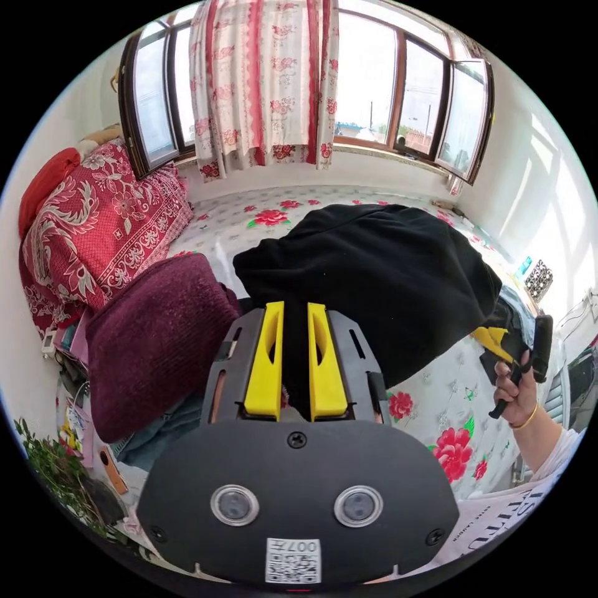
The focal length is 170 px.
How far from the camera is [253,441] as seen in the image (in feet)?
0.146

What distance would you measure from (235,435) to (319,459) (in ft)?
0.093

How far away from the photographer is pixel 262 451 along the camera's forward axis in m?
0.042

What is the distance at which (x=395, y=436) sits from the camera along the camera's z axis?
0.045 m

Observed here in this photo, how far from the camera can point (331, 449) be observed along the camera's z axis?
0.142 ft

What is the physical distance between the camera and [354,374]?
0.074 m

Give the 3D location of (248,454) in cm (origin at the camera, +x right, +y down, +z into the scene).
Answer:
(-1.7, 4.7, 4.1)

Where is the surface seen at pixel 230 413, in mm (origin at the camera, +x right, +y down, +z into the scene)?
(-28, 43, 57)

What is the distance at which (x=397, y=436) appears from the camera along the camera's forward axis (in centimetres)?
4.4

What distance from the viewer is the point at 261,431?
0.156 ft

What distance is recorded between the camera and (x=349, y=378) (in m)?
0.073

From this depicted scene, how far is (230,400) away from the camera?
0.061 metres

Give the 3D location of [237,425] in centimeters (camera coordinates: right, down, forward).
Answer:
(-2.2, 4.1, 4.9)
